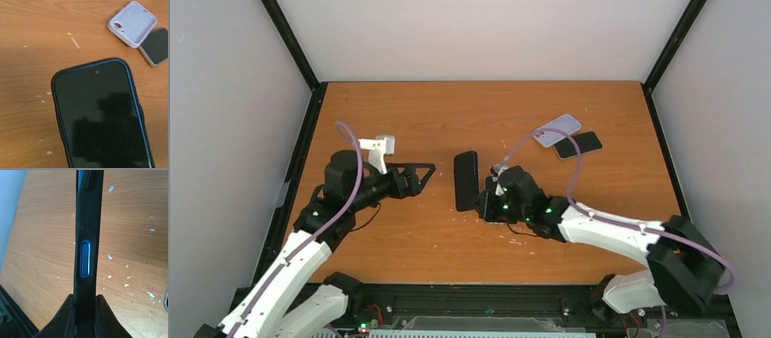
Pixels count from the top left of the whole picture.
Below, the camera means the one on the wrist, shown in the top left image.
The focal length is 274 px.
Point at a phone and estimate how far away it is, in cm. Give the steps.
Pixel: (103, 144)
Opposite edges: (66, 155), (146, 135)
Size in pixels = sqrt((146 - 66)^2 + (155 - 135)^2) = 82 px
True size: about 7.5 cm
Depth = focal length * true size / size in pixels = 274 * 7.5 / 82 = 25.1 cm
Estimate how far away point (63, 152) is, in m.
0.354
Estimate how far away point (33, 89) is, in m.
0.374
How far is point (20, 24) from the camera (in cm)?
41.6
